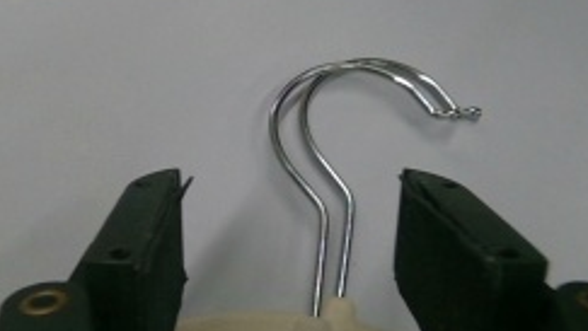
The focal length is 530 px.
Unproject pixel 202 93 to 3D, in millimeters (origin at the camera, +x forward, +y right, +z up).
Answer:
(154, -27, 21)

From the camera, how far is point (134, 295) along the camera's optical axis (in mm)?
67

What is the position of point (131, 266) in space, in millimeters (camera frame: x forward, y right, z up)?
(67, -21, -13)

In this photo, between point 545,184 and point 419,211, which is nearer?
point 419,211

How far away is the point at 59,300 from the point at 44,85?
103mm

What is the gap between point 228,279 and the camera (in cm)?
12.8

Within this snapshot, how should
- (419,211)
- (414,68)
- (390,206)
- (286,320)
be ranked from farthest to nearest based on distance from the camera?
(414,68), (390,206), (286,320), (419,211)

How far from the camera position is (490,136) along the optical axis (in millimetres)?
160

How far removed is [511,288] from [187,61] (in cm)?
11.7

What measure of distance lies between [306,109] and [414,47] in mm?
46

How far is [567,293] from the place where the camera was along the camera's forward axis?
0.071 m

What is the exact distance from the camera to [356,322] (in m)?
0.125

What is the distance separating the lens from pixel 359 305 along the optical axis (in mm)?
129

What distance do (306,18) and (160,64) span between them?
0.050 m

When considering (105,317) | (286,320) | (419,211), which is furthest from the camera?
(286,320)

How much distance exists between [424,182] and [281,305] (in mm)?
50

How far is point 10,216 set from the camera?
0.416 feet

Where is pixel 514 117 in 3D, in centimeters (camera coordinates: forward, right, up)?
(16.5, 6.5, 1.4)

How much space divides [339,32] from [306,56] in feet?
0.051

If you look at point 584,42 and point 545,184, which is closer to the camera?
point 545,184

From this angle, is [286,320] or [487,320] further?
[286,320]

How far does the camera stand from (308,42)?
0.169 meters

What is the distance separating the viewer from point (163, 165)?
0.140 meters
